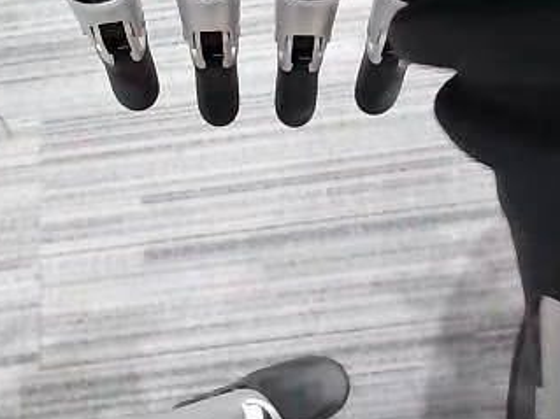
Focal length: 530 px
Q: Which one is less deep in the scene, the point at x=107, y=51 or the point at x=223, y=207?
A: The point at x=107, y=51.
Q: Estimate the distance from the camera to the point at x=92, y=246.
A: 0.609 m.
Q: Quick one: depth of the point at x=64, y=404?
A: 0.551 m.
Q: Estimate how far the point at x=380, y=200 lies from the point at x=107, y=51 in the physical scene.
A: 0.513 m.
Q: Taking depth into account, what's the distance between the point at x=223, y=207 and the point at x=327, y=2?
A: 0.511 m.
